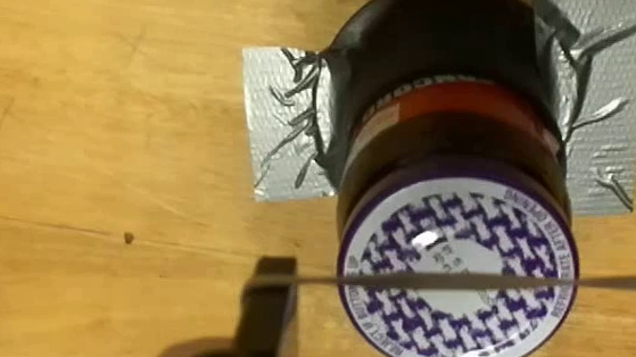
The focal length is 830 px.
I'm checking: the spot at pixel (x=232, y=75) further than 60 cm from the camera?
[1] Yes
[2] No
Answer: 2
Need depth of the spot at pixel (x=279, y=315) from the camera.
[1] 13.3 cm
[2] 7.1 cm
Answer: 1
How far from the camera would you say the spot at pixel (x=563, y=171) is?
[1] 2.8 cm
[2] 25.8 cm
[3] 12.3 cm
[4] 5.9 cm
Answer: 2
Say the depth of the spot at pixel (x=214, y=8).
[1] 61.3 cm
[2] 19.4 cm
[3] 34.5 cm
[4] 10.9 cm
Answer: 3
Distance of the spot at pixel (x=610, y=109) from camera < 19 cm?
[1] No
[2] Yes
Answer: 1
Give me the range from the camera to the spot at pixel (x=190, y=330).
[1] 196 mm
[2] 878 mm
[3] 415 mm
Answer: 3
